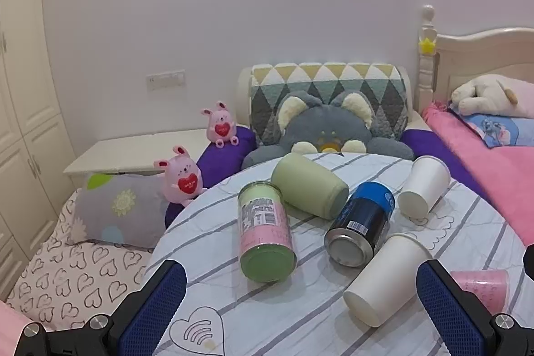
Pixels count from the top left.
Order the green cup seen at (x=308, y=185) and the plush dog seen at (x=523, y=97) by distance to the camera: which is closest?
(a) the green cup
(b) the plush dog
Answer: (a)
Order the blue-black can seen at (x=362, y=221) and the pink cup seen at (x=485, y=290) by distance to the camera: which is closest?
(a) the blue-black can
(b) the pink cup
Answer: (b)
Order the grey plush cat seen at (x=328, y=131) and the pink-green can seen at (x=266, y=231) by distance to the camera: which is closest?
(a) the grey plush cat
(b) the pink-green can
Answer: (b)
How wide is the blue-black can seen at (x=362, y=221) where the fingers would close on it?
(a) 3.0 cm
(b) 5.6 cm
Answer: (b)
